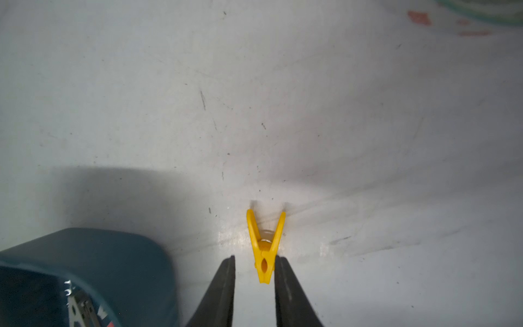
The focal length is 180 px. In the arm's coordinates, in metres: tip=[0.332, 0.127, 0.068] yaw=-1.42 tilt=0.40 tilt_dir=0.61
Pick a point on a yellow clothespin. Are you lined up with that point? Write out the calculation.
Yellow clothespin: at (265, 246)
Going straight down, the gripper lands at: (269, 224)
Gap right in the picture ~ -0.002 m
Gap up in the picture ~ -0.014 m
Picture right, in the arm's axes = (cos(yaw), sin(yaw)) = (cos(-1.42), sin(-1.42)) = (0.150, -0.989)
Picture up, in the arm's axes = (-sin(yaw), cos(yaw)) = (0.989, 0.150)
Move = gap right * picture right + gap up * picture up = -0.002 * (0.150, -0.989) + (-0.014) * (0.989, 0.150) = (-0.014, 0.000) m
Goal = tip + move = (0.332, 0.127) + (-0.014, 0.000) = (0.318, 0.127) m
Length of the move = sqrt((-0.014)**2 + 0.000**2) = 0.014 m
Lined up (within 0.02 m)? 0.014 < 0.02, so yes
